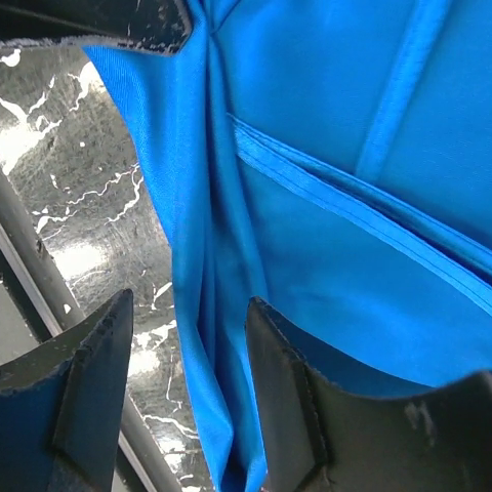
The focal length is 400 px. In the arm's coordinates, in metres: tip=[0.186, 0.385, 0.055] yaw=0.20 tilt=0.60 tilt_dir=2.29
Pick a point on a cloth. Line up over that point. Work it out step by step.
Cloth: pixel (325, 144)
Going straight down, the gripper lands at: (195, 288)
Gap right in the image ≈ 0.044 m
Gap up in the image ≈ 0.054 m
Image right, in the arm's axes = (cos(yaw), sin(yaw)) = (cos(0.20), sin(0.20)) = (0.980, 0.199)
Image up, in the arm's axes = (-sin(yaw), cos(yaw)) = (-0.199, 0.980)
Move = gap right * image right + gap up * image up = 0.044 * (0.980, 0.199) + 0.054 * (-0.199, 0.980) = (0.032, 0.062) m
Goal = tip + move = (0.186, 0.385) + (0.032, 0.062) = (0.218, 0.447) m
Length of the move = sqrt(0.032^2 + 0.062^2) = 0.070 m
Already lined up (within 0.02 m)? 0.070 >= 0.02, so no
